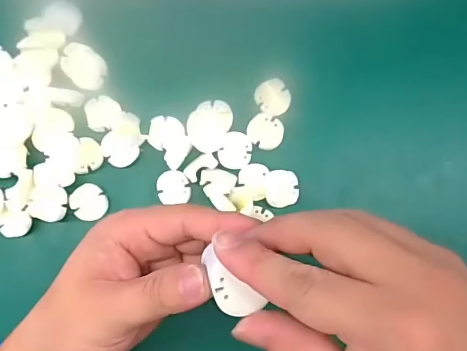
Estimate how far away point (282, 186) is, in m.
0.343
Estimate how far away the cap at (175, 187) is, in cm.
34.8
